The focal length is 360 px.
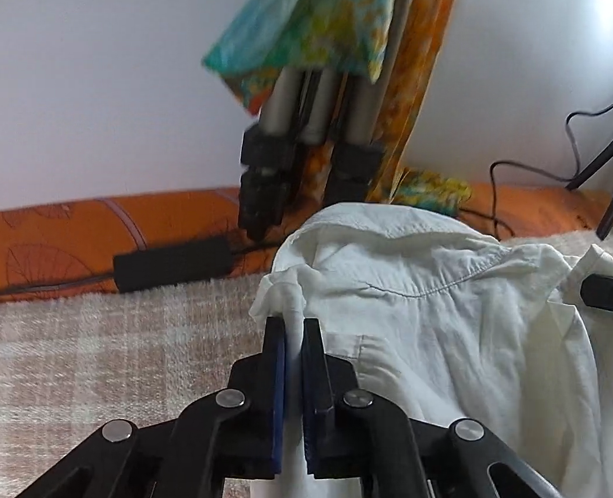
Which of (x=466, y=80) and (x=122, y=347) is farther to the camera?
(x=466, y=80)

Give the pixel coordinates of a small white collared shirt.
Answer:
(446, 343)

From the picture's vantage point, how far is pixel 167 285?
0.193 metres

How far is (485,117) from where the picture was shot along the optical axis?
27.3 centimetres

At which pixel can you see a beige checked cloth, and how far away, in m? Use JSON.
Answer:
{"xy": [76, 355], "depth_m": 0.153}

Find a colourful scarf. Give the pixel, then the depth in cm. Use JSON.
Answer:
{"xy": [323, 19], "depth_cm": 12.8}

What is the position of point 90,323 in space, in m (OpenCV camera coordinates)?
(-0.115, 0.042, 0.167)

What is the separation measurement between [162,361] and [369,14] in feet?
0.610

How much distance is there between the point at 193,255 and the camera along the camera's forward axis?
0.204 metres

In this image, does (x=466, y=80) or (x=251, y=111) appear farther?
(x=466, y=80)

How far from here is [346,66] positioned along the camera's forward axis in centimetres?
15.1

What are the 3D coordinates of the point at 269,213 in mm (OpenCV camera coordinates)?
(-22, -21, 213)

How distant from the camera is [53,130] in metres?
0.181

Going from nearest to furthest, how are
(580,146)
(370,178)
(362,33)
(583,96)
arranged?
(362,33) → (370,178) → (583,96) → (580,146)

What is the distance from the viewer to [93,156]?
8.05 inches

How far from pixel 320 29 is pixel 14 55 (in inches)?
6.94

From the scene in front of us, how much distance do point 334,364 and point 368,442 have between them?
0.032m

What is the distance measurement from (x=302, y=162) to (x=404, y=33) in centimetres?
9.6

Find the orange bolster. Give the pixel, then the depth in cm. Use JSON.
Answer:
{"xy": [46, 249], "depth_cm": 19.1}

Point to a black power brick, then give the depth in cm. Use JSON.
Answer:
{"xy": [173, 272], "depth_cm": 19.5}

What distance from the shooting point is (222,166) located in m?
0.243

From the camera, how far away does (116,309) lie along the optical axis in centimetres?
17.6
